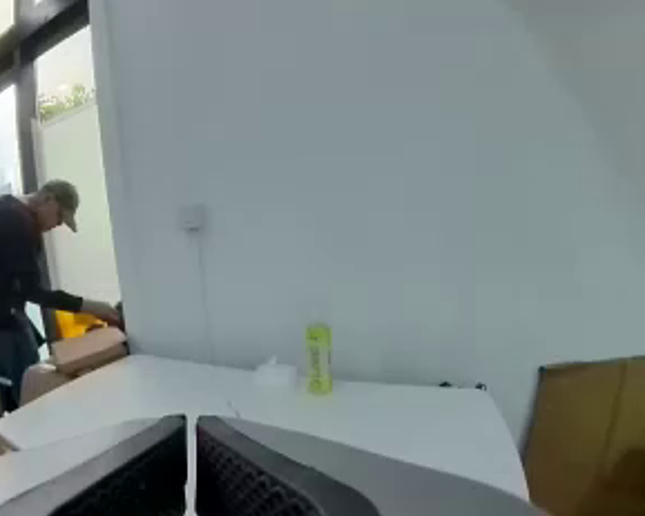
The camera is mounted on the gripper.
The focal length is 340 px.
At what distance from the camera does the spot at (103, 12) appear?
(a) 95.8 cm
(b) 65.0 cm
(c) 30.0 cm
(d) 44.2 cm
a
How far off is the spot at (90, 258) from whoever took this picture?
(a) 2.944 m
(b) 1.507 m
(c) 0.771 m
b
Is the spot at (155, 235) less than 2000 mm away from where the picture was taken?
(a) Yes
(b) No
a
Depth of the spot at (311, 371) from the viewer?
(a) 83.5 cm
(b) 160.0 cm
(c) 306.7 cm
a
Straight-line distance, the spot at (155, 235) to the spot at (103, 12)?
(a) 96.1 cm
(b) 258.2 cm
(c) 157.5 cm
a
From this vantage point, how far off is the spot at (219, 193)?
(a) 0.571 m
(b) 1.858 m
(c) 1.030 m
c
